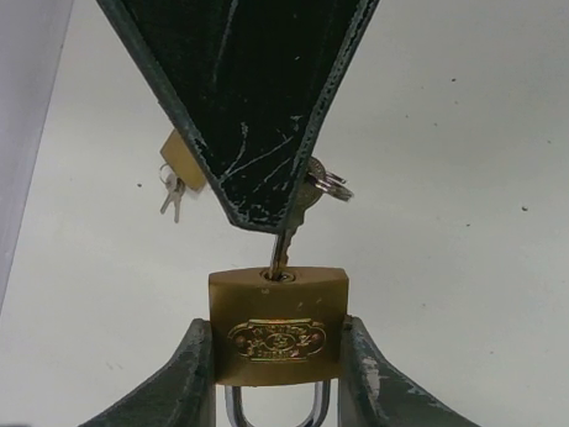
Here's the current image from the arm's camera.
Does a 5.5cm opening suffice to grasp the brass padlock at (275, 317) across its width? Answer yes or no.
yes

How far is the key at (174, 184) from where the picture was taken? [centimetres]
54

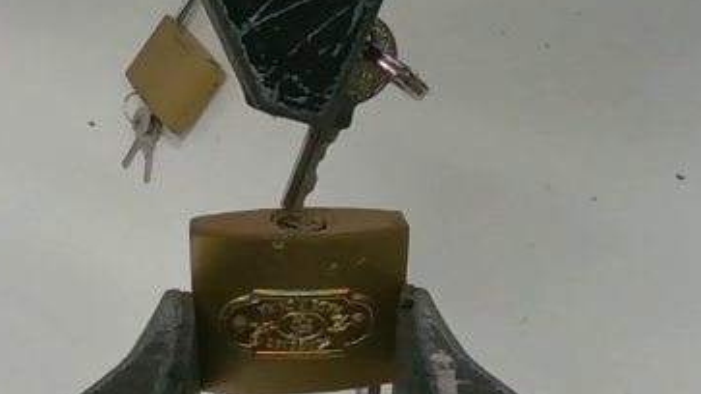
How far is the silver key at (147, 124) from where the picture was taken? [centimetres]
55

